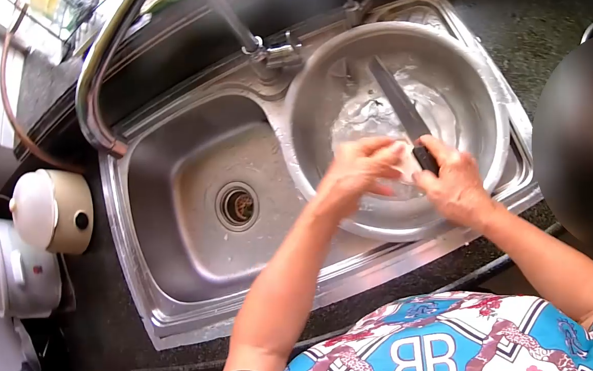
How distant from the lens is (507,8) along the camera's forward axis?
16.01 inches

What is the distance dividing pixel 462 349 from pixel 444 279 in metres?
0.246

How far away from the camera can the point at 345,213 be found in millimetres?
343

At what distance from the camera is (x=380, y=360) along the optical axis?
20.1cm

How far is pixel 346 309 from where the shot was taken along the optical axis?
0.444 metres

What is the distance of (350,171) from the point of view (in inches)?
13.24

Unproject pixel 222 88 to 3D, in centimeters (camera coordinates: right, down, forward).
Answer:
(-14.0, -16.7, 54.2)

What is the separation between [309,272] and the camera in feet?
1.104

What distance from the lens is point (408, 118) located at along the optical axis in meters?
0.400

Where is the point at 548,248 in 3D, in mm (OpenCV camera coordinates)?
(250, 76, 242)

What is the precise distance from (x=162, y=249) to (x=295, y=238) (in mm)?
492

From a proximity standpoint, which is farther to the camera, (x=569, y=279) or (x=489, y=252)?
(x=489, y=252)

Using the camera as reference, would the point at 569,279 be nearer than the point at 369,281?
Yes

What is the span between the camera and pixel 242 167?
0.709 meters

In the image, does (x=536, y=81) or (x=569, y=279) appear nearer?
(x=569, y=279)

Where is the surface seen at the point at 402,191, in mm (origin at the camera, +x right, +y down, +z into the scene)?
(165, 11, 473)

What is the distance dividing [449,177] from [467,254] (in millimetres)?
170

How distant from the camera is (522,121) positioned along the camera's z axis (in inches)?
15.48

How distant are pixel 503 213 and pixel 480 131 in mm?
208

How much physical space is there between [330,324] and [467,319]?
28.0 centimetres

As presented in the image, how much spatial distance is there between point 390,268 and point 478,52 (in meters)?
0.374
